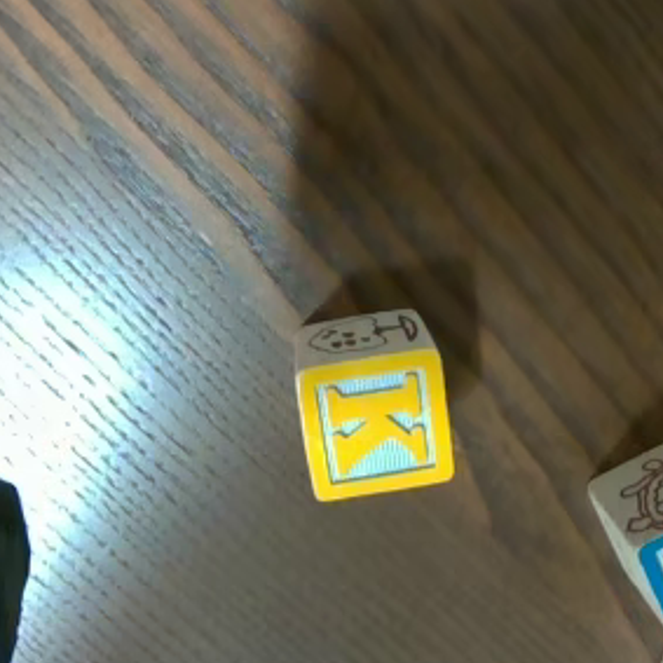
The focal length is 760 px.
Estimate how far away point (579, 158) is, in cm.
17.8
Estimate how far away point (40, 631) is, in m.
0.194
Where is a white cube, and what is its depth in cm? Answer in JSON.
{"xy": [640, 493], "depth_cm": 18.3}
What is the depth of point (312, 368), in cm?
15.4
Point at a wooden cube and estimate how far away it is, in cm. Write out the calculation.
Location: (371, 383)
Opposite edges: (359, 318), (386, 489)
Size in pixels = √((386 - 359)² + (489 - 318)²) = 173 px
Physical size ≈ 3.8 cm
Distance = focal length × physical size / size in pixels = 760 × 3.8 / 173 = 16.7 cm
